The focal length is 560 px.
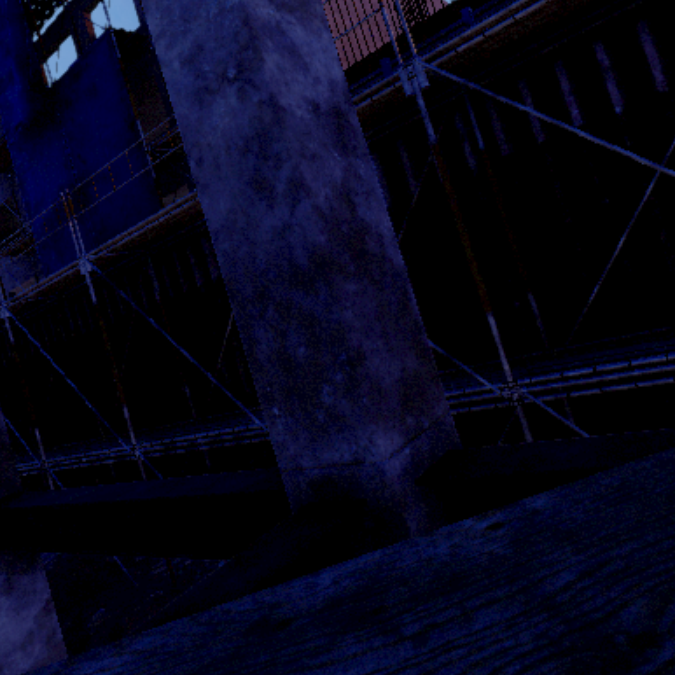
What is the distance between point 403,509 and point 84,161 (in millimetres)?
20125

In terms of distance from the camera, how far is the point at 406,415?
2483 millimetres

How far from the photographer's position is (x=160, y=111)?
74.4 feet

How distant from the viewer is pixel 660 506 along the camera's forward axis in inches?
60.4

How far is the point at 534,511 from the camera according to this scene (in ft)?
5.73

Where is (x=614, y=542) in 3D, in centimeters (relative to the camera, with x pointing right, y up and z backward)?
(69, -50, -144)

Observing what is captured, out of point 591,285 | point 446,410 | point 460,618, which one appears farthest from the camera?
point 591,285

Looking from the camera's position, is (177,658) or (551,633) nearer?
(551,633)

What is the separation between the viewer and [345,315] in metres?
2.30

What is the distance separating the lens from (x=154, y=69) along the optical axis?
60.8 feet

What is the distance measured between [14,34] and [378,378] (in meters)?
23.3

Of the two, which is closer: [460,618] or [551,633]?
[551,633]

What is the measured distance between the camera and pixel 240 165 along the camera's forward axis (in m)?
2.41

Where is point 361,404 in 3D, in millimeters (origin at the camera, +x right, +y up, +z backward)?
(100, -257, -2311)

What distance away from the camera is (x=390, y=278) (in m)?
2.61

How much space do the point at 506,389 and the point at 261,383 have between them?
4535mm

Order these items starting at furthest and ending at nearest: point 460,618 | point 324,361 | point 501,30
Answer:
point 501,30
point 324,361
point 460,618

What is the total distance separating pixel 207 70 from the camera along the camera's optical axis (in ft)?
7.90

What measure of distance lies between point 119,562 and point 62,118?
1502 cm

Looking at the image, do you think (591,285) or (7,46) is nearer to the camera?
(591,285)

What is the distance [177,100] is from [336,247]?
1079mm

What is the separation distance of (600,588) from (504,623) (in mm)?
227

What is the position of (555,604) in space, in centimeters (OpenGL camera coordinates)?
(48, -58, -129)
